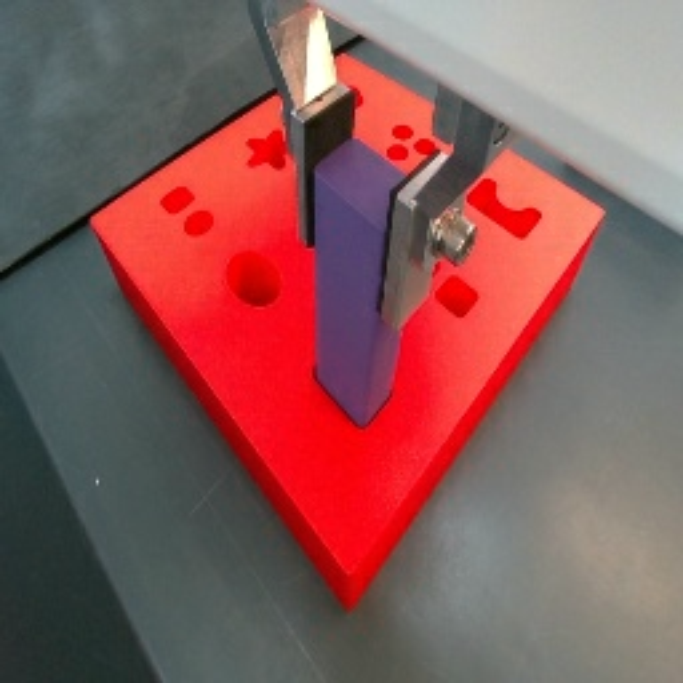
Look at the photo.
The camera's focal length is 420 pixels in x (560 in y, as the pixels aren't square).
Prompt: Distance from camera to the point at 262,646: does it exceed 10 centimeters?
A) Yes
B) No
Response: A

Prompt: Does the point at 134,489 appear closer to the camera than the point at 561,294 in this picture?
A) No
B) Yes
Response: B

Prompt: Need to know the nearer one: the point at 374,313 or the point at 678,502.
A) the point at 678,502
B) the point at 374,313
Response: B

Prompt: Where along the depth axis is the point at 182,558, counting from the camera?
A) 43.1 centimeters
B) 21.2 centimeters
C) 30.2 centimeters
Response: B

Prompt: Checking: how far is the point at 158,508 from my camera right now?
A) 22.4 centimeters
B) 14.8 centimeters
Response: A

Prompt: How far does the point at 374,313 sit from the point at 561,294?
A) 28.7 centimeters
B) 45.0 centimeters
C) 18.4 centimeters
Response: C

